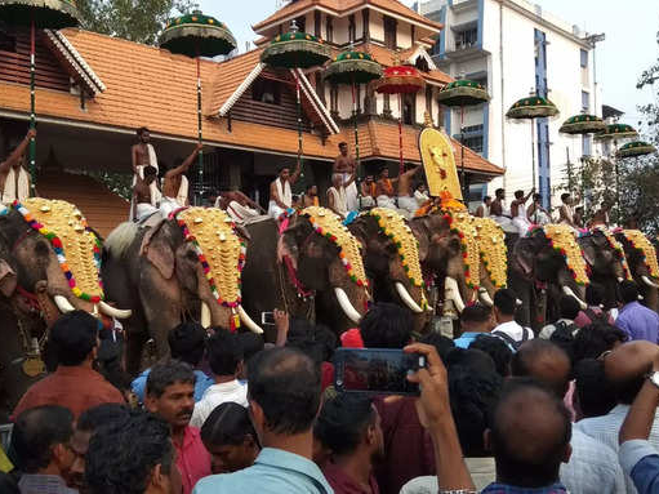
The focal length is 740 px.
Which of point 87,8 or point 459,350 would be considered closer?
point 459,350

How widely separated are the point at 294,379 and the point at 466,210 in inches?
398

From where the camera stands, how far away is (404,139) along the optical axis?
69.4 ft

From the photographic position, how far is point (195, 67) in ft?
58.1

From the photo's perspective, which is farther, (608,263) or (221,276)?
(608,263)

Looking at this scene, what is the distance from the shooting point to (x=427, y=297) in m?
11.2

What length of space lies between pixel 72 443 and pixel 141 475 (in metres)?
0.79

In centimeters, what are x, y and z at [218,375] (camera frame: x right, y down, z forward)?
(-62, 72, 417)

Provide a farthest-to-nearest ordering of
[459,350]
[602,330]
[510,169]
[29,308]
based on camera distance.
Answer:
[510,169], [29,308], [602,330], [459,350]

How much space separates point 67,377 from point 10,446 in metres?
0.58

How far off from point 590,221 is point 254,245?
15125 mm

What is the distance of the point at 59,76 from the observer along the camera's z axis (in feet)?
46.2

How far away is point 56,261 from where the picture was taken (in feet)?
23.1

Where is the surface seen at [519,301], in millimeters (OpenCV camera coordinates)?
(3327, 951, 13062)

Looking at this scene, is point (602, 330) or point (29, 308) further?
point (29, 308)

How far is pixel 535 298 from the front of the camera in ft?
45.2

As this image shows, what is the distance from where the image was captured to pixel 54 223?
7.25m

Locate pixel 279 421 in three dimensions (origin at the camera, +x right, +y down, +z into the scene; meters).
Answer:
(-0.15, 0.52, 2.24)

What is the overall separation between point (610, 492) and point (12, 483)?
2.08 m

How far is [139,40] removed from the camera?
2367 cm

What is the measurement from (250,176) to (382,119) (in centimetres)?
544

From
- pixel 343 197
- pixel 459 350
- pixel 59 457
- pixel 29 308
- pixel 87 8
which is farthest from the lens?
pixel 87 8

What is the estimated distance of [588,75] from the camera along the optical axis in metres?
43.5
